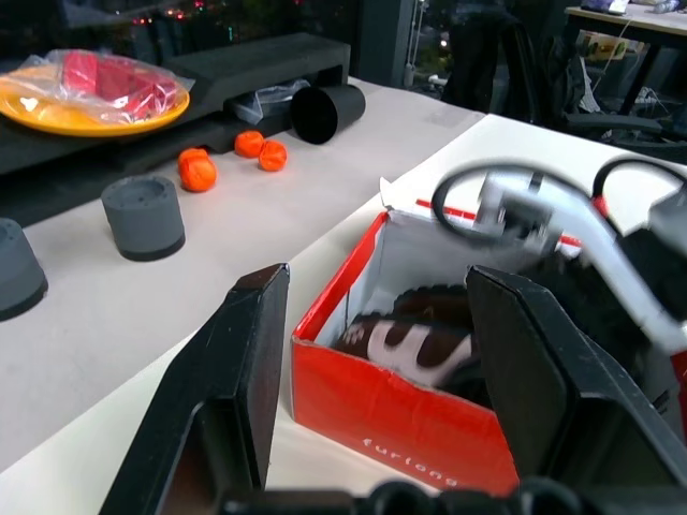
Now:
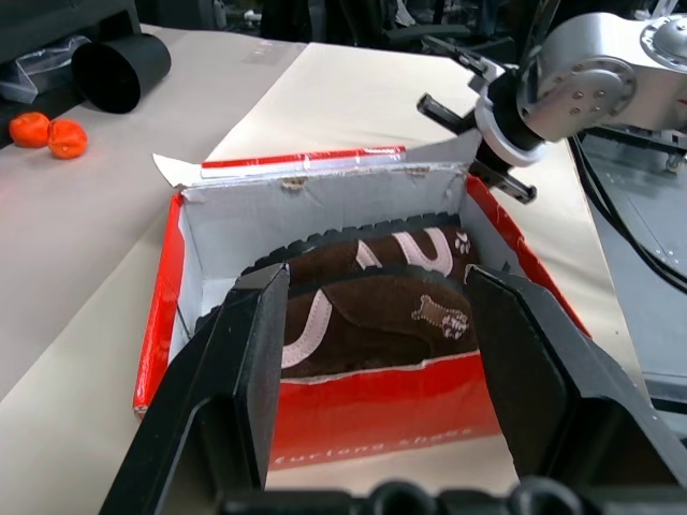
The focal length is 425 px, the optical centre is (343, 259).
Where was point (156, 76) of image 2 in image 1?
[350, 119]
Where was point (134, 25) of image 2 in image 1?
[343, 77]
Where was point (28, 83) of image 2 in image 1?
[258, 109]
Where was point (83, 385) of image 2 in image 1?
hidden
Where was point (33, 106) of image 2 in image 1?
[256, 127]
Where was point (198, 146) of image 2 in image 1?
[370, 183]
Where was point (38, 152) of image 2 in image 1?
[248, 162]
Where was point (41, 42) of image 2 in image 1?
[276, 81]
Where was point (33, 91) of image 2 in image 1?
[260, 116]
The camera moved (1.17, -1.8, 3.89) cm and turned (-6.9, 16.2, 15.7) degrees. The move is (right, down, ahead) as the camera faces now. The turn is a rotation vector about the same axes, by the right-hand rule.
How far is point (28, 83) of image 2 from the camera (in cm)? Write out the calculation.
Same point in image 1: (258, 109)
Lens distortion: too large to triangulate
Depth ≈ 43.7 cm
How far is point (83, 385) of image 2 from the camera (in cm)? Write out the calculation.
Same point in image 1: hidden, so can't triangulate
Depth ≈ 24.4 cm
